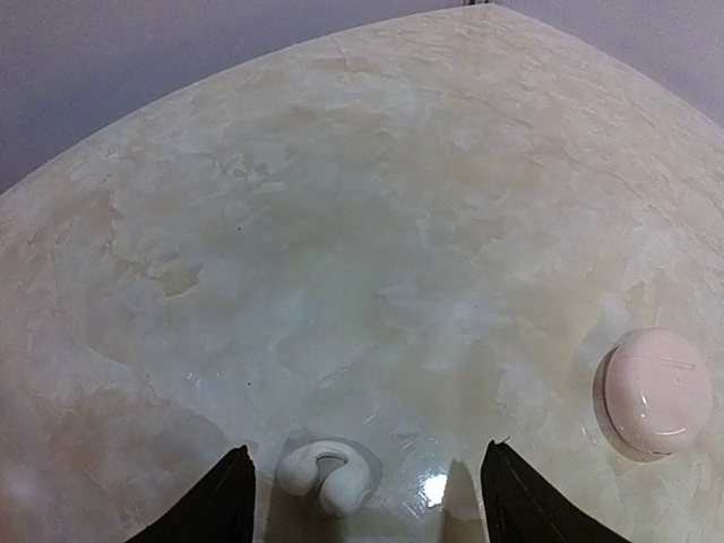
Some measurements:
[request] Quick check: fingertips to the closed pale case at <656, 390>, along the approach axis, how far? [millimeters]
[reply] 14 mm.
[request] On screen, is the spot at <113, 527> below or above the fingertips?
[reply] Below.
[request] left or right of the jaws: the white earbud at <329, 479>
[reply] Left.
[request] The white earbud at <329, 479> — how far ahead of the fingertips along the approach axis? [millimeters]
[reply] 7 mm.
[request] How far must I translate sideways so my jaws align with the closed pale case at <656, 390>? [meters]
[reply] 0.103 m to the right.
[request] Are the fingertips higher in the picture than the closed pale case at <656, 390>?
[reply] No.
